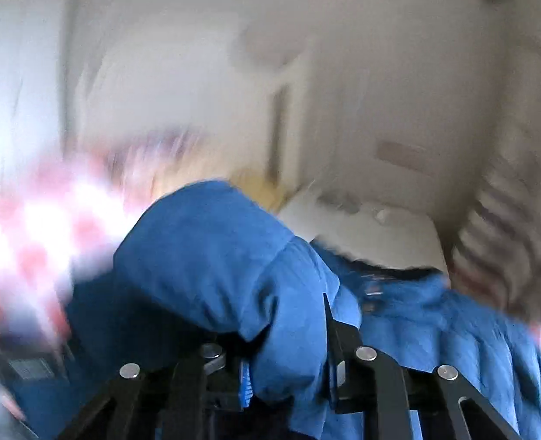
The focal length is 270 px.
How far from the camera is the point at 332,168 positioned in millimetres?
969

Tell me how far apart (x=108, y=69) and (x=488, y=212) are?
1.808m

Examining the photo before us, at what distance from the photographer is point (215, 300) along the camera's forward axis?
8.0cm

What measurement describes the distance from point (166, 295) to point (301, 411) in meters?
0.061

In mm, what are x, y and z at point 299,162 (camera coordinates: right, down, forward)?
(108, -217, 988)

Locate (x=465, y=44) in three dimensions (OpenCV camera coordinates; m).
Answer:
(0.639, -0.616, 0.578)

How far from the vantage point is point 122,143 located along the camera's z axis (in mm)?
1277

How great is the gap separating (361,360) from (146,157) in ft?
3.072

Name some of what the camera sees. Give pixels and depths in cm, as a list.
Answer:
- jacket (217, 262): 8.6 cm

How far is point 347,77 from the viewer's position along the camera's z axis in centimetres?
81.6

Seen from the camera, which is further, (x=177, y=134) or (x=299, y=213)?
(x=177, y=134)

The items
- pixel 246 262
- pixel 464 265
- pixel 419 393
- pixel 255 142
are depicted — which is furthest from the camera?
pixel 255 142

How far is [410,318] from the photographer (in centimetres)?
24.1

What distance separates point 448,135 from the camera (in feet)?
2.476

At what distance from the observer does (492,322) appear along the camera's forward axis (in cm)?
22.4

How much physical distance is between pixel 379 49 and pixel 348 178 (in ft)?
1.636

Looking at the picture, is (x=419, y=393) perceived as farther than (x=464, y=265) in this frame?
No

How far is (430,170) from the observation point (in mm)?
832
